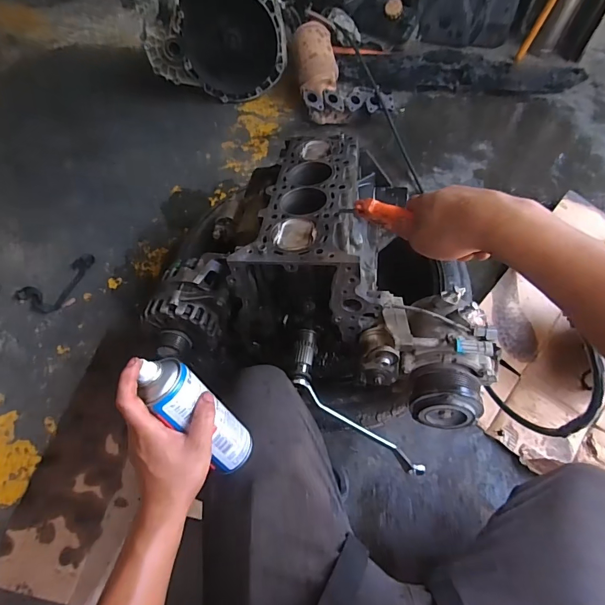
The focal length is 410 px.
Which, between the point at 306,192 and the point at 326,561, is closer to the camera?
the point at 326,561

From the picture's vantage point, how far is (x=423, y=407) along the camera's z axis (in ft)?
1.993

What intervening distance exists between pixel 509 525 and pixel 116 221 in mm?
1115

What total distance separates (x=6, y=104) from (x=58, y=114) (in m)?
0.180

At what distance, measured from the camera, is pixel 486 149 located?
51.33 inches

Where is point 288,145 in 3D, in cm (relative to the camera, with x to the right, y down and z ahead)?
(-2.8, -30.5, 78.8)

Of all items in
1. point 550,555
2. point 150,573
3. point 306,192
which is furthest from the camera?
point 306,192

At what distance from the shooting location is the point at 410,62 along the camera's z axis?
153.0cm

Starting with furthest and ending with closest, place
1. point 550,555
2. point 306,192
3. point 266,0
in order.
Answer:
1. point 266,0
2. point 306,192
3. point 550,555

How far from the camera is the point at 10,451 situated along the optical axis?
2.663 ft

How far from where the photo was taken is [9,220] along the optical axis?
1.149 m

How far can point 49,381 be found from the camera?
2.917 ft

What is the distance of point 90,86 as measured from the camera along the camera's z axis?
1.454m

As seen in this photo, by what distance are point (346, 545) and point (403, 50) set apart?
1.720m

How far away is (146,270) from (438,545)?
2.884ft

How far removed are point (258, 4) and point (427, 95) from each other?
0.659 m

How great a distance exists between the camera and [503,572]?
0.490 meters

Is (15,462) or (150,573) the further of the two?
(15,462)

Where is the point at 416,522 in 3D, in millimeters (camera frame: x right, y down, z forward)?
(210, 403, 747)

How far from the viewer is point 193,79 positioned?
1.354 metres

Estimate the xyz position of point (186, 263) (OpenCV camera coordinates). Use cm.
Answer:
(-19.2, -6.5, 67.5)

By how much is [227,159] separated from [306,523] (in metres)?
1.080
